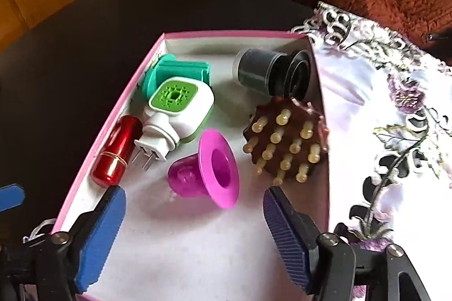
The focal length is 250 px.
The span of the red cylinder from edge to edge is 25mm.
